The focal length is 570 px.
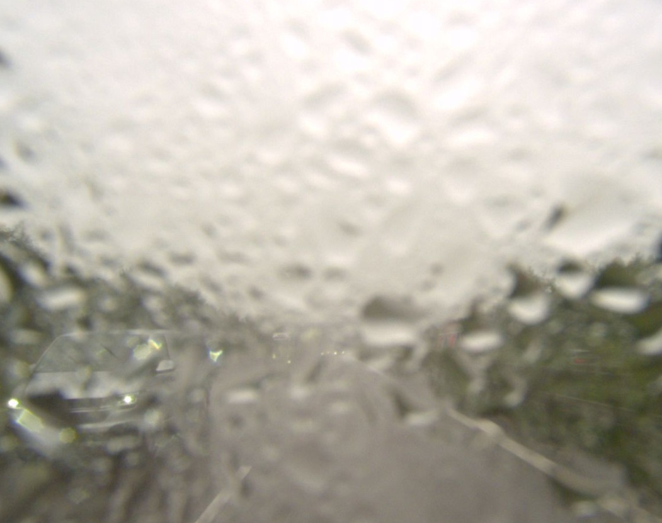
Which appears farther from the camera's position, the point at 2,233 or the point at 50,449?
the point at 2,233

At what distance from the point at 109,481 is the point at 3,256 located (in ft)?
101

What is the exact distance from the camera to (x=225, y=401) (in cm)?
1345

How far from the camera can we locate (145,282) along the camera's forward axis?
62.3 meters

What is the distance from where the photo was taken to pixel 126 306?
54199 mm

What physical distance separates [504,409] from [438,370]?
33.5 feet

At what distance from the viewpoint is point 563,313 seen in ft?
247

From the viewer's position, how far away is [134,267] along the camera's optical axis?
204ft

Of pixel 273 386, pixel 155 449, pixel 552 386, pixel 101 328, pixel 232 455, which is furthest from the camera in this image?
pixel 101 328

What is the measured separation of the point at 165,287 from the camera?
63627 mm

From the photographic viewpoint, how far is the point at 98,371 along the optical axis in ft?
25.3

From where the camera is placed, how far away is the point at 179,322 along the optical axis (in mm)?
68997

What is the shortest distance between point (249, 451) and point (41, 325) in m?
34.2

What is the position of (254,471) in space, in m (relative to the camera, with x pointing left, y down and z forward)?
(1.01, 2.75, 7.12)

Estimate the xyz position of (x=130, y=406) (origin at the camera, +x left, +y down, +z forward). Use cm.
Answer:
(273, 200, 758)

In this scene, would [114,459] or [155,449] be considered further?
[155,449]

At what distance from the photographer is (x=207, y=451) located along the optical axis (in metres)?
9.05

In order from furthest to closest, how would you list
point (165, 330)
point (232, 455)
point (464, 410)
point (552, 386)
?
point (165, 330) → point (464, 410) → point (552, 386) → point (232, 455)

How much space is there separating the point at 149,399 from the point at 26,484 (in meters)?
1.87

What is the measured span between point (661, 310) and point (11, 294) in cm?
5326

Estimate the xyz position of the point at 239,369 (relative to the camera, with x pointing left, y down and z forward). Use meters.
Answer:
(3.19, 3.82, 19.50)

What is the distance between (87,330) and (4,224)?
10.7 metres

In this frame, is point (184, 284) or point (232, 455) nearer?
point (232, 455)
